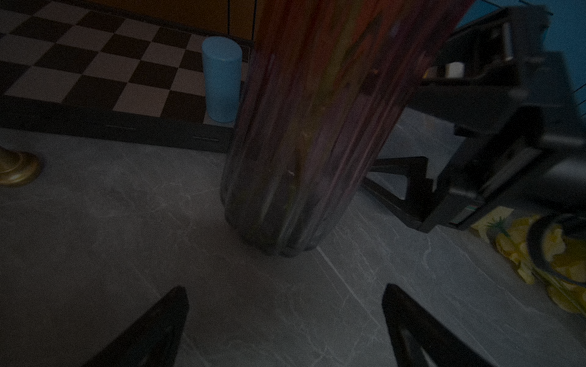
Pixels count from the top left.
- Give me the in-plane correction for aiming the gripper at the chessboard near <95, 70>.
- left by 175 mm, up by 88 mm
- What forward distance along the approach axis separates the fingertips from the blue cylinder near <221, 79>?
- around 113 mm
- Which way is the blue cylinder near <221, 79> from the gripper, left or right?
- left
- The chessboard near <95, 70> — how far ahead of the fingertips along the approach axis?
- around 148 mm
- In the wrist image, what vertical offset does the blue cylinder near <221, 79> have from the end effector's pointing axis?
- up by 82 mm
